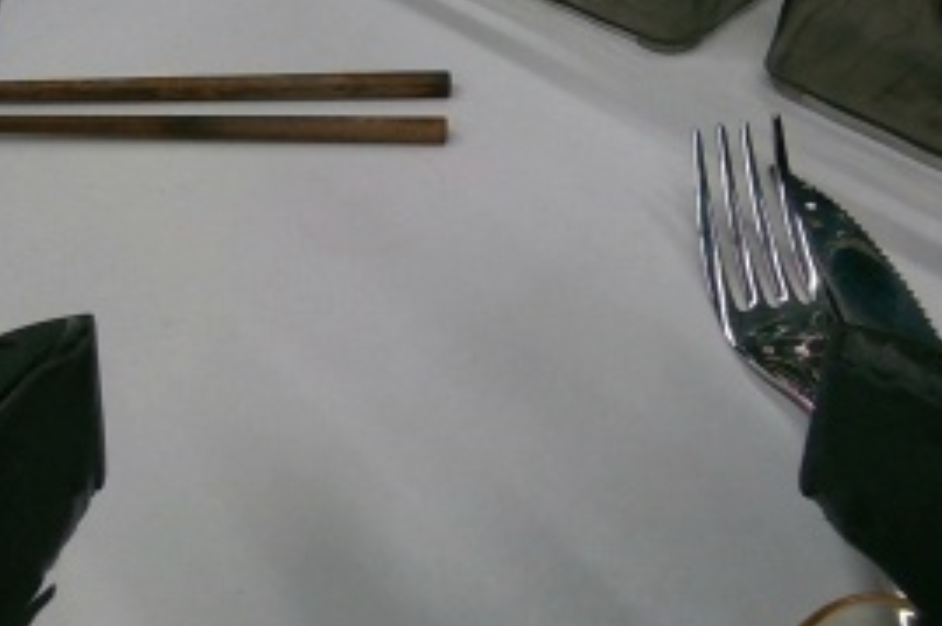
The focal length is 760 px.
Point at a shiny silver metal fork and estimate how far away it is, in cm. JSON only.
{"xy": [768, 295], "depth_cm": 16.2}
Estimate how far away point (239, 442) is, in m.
0.160
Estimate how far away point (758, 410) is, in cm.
14.7
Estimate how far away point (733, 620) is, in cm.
12.5
